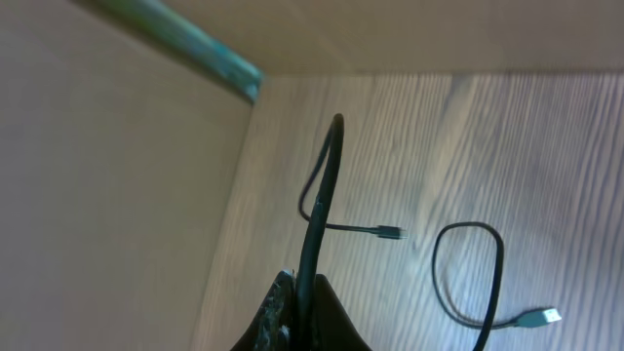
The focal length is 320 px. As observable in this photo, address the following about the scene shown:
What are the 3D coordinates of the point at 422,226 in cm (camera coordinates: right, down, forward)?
(15.7, 7.3, 43.6)

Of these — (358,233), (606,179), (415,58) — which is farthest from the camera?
(358,233)

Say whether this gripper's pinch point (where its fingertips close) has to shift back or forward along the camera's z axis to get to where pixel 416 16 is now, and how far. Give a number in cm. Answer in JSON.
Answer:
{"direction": "forward", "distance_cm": 24.8}

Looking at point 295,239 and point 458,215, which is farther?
point 295,239

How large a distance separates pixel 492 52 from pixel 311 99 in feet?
0.98

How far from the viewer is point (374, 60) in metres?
0.47

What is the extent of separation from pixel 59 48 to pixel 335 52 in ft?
1.18

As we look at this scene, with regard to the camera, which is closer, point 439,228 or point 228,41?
point 439,228

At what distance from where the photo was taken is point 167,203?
0.54 m

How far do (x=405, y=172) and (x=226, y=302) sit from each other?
1.338ft

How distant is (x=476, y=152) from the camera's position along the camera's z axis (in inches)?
16.44

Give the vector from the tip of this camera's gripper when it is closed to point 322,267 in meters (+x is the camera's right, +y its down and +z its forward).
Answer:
(0.021, 0.115, 0.410)

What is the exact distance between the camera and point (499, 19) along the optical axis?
1.030ft

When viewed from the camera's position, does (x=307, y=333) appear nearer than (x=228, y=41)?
Yes

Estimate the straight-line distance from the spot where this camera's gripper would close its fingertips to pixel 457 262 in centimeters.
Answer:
37.2

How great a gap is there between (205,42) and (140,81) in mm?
140

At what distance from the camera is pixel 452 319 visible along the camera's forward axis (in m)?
0.40

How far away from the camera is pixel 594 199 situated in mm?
346

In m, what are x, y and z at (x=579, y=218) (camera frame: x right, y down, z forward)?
(0.301, 0.050, 0.349)

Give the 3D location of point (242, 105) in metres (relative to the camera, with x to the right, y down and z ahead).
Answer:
(-0.134, -0.137, 0.636)

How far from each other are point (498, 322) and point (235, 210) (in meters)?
0.47

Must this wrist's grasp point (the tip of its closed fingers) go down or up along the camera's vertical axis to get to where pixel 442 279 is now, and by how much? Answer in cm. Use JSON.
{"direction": "down", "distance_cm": 10.3}

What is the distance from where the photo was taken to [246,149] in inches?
25.45

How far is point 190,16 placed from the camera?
1.582ft

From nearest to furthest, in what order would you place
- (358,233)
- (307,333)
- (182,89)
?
(307,333)
(358,233)
(182,89)

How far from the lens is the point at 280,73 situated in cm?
62.6

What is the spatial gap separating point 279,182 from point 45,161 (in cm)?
33.7
